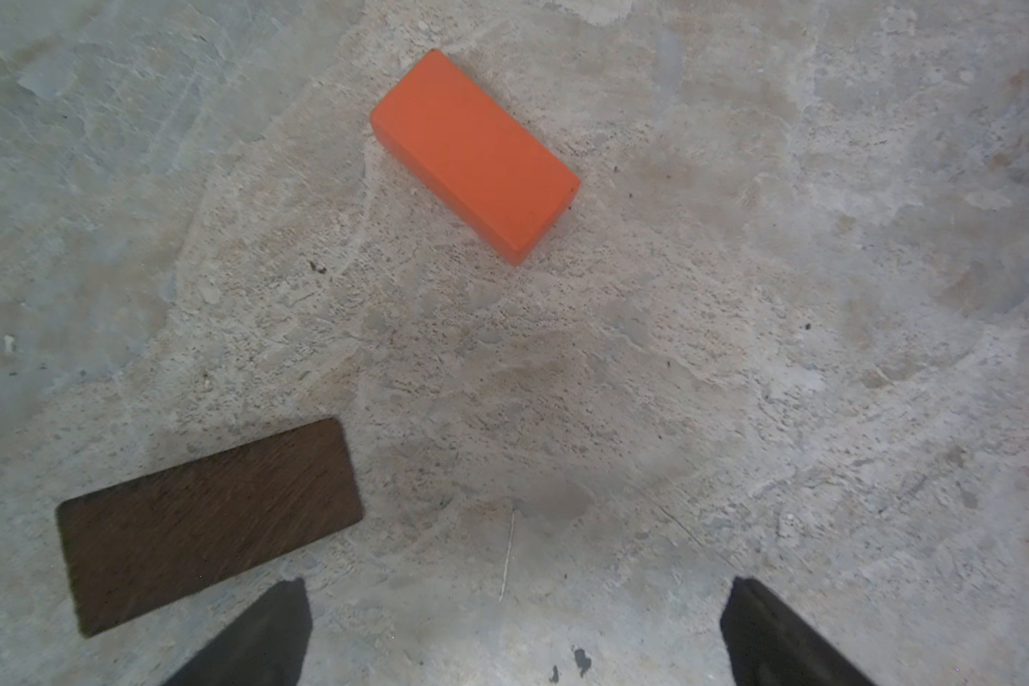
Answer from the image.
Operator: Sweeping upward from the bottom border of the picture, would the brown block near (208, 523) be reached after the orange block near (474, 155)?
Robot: no
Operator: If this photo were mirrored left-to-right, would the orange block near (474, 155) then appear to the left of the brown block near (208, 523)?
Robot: yes
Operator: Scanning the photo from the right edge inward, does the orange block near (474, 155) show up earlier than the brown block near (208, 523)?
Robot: yes
